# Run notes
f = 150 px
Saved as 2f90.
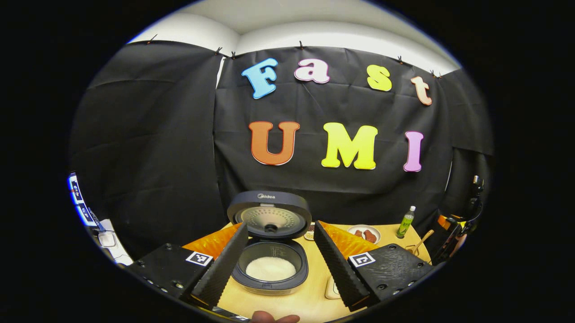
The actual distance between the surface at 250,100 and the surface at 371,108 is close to 0.744m.
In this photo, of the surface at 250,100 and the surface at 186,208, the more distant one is the surface at 250,100.
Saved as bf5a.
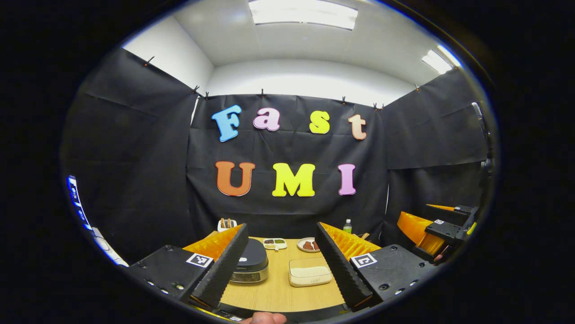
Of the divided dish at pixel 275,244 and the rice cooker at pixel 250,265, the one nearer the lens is the rice cooker.
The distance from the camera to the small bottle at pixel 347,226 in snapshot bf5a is 0.754m.
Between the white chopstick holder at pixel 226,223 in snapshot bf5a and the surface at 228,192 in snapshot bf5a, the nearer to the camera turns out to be the white chopstick holder at pixel 226,223 in snapshot bf5a.
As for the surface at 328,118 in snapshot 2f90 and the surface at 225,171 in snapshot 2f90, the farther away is the surface at 225,171 in snapshot 2f90.
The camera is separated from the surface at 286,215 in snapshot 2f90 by 0.332m.
